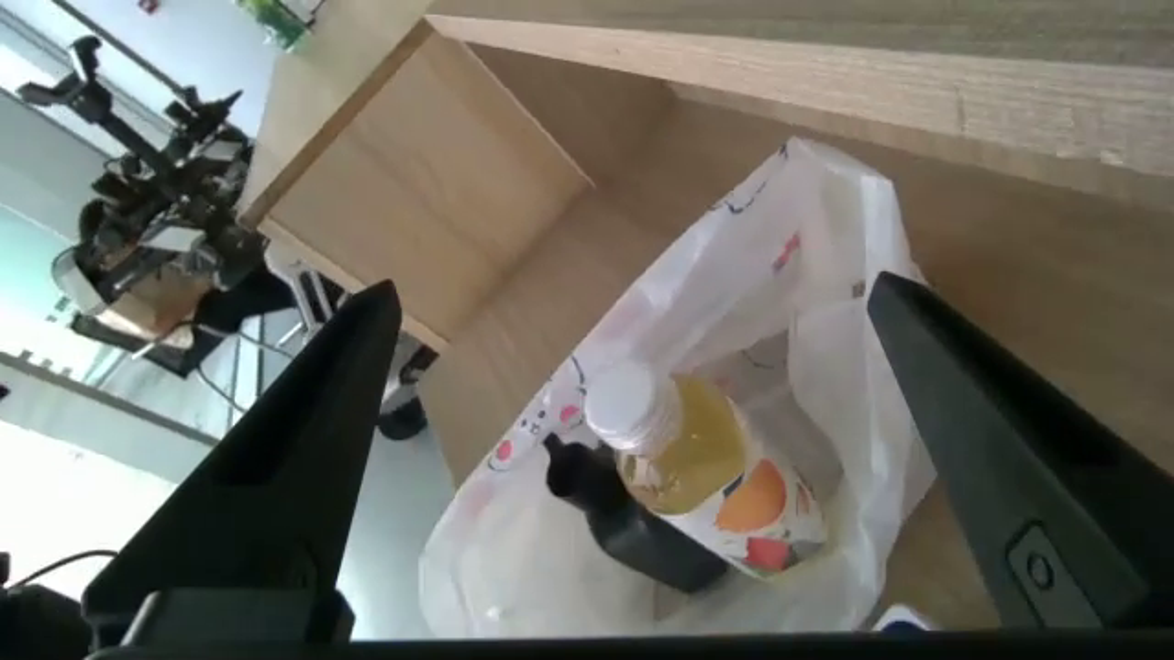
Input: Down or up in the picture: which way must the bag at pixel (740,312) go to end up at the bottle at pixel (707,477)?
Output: down
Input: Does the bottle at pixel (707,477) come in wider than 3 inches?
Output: no
